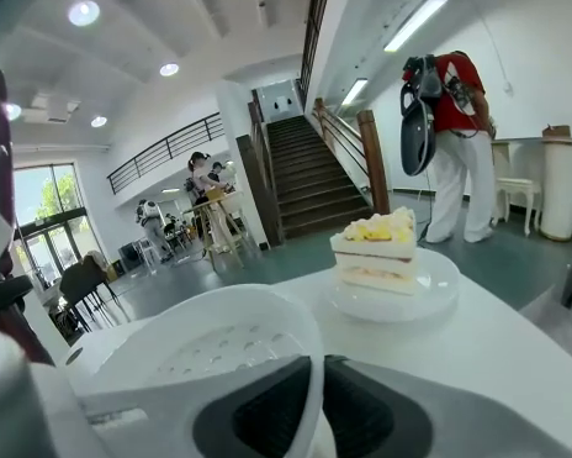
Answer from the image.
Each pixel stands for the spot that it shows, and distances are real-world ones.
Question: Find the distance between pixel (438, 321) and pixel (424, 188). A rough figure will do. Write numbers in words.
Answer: three hundred fifty-five centimetres

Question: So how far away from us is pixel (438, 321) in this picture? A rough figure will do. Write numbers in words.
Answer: twelve centimetres

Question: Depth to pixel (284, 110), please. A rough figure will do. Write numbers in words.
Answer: five hundred forty-nine centimetres

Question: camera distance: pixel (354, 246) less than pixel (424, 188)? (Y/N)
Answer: Y

